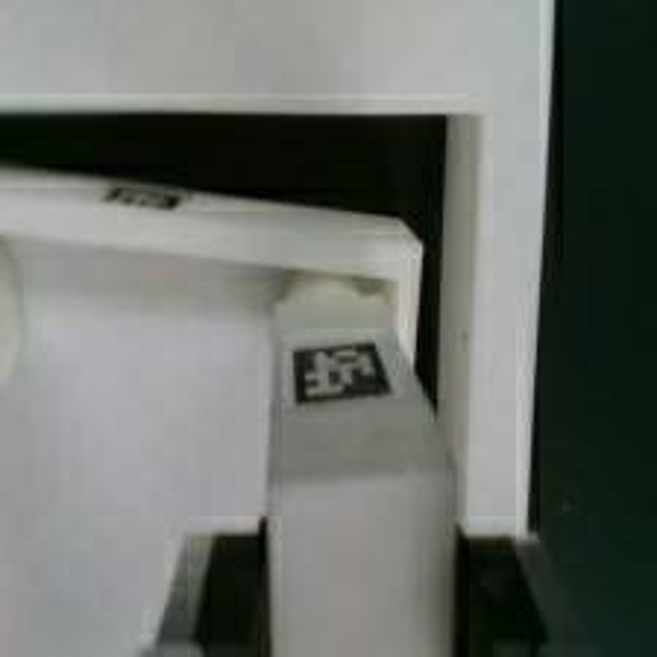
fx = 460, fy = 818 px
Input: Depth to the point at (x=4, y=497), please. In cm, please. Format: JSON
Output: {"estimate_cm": 15.9}
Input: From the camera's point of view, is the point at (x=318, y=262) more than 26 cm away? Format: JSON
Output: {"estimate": false}
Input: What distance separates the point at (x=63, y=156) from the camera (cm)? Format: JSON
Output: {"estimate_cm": 14.8}
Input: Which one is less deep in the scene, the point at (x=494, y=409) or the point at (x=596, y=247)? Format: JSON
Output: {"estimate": "point at (x=494, y=409)"}
